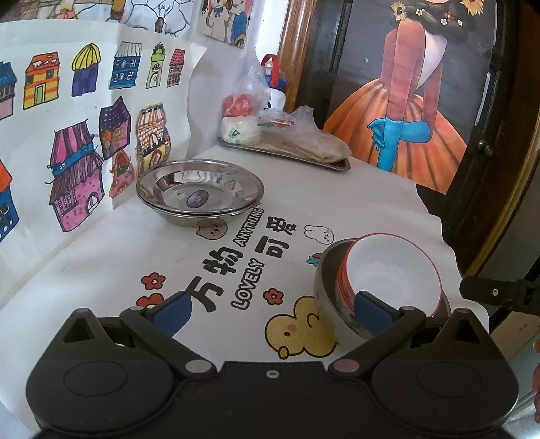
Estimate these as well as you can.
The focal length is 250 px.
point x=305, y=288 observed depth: 24.0 centimeters
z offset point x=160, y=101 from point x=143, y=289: 11.0 centimeters
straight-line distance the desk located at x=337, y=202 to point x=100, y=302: 36.6 centimeters
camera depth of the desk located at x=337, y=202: 41.2 centimeters
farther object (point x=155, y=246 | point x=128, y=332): Point x=155, y=246
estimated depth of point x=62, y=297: 16.0 centimeters
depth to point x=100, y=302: 17.3 centimeters
